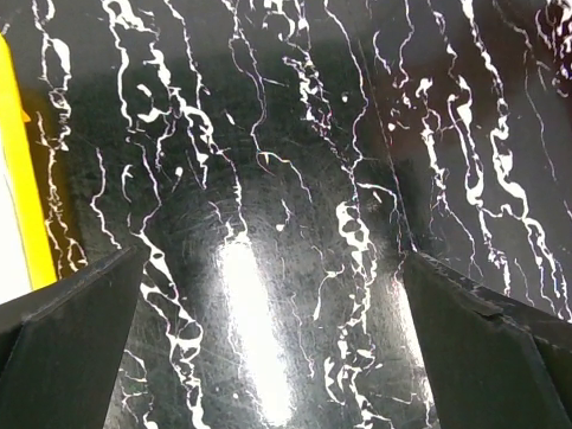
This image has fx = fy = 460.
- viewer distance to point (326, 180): 39cm.
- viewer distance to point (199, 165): 36cm.
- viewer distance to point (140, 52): 35cm.
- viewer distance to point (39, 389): 9cm.
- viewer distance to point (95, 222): 33cm.
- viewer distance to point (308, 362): 37cm.
